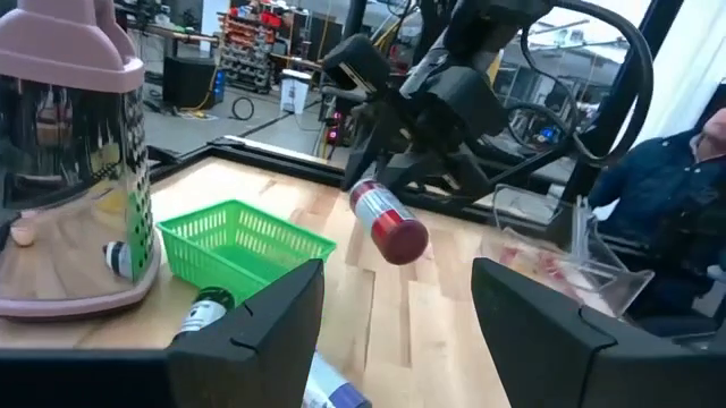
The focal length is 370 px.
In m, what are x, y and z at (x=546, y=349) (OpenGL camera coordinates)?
(0.035, -0.028, -0.071)

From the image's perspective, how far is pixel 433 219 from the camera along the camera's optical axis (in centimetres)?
70.6

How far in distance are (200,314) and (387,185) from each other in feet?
0.616

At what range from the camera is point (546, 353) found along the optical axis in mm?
71

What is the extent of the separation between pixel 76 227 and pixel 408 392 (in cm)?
29.6

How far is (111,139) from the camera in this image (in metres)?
0.269

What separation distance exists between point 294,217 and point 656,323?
1.293 meters

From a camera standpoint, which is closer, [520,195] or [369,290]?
[369,290]

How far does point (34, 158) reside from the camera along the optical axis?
0.820 feet

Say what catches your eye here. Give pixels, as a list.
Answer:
- dark jacket (665,194)

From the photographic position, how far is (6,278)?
272 mm

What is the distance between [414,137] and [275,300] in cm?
27.2

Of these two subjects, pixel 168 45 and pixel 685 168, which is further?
pixel 168 45

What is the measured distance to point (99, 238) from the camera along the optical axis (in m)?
0.288

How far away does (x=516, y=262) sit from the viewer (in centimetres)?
52.6

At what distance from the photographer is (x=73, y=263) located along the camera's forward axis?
28.3cm

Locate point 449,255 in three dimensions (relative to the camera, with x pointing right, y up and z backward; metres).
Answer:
(0.131, -0.075, -0.577)

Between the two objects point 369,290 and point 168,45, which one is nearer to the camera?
point 369,290
